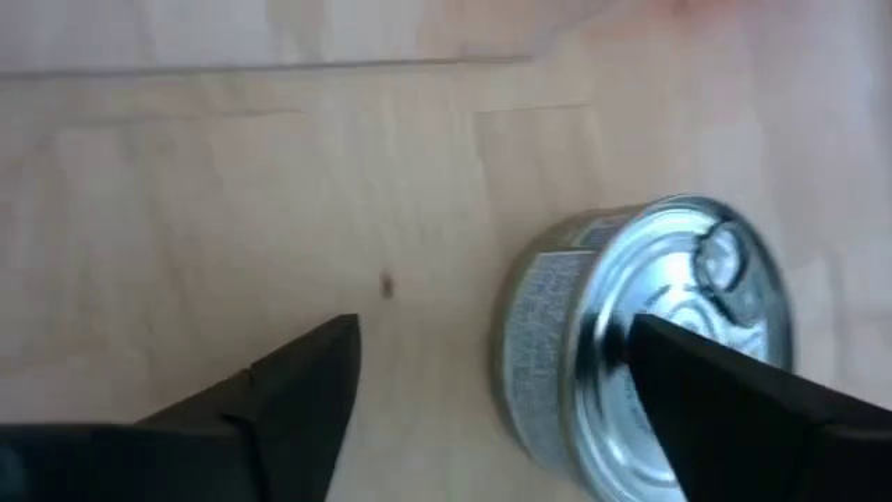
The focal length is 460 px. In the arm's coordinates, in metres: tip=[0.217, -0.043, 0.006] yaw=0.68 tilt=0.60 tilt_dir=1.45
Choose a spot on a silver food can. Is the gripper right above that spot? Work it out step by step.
Silver food can: pixel (604, 395)
Going straight down, the gripper lands at: (465, 325)
Offset right in the image ≈ 0.017 m
Offset up in the image ≈ -0.012 m
Image right, in the arm's axes = (cos(yaw), sin(yaw)) = (cos(0.68), sin(0.68)) = (0.778, 0.629)
Image up, in the arm's axes = (-sin(yaw), cos(yaw)) = (-0.629, 0.778)
Move = offset right × image right + offset up × image up = 0.017 × (0.778, 0.629) + (-0.012) × (-0.629, 0.778) = (0.021, 0.001) m
New position = tip + move = (0.217, -0.043) + (0.021, 0.001) = (0.238, -0.042) m
Length of the move = √(0.021² + 0.001²) = 0.021 m
Lined up (within 0.02 m)? 0.021 ≥ 0.02, so no
